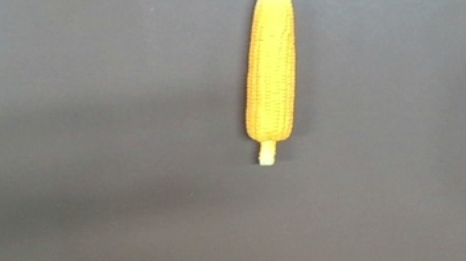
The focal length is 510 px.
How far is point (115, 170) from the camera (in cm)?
59.4
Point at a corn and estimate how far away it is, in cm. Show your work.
Pixel: (269, 110)
Edges: (249, 64), (295, 67)
Apparent size = √((295 − 249)² + (67 − 64)²) = 46 px
Actual size ≈ 4.8 cm
Distance from the camera = focal length × actual size ÷ apparent size = 510 × 4.8 ÷ 46 = 53.2 cm
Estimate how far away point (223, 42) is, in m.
0.56
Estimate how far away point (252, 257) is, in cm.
61.8
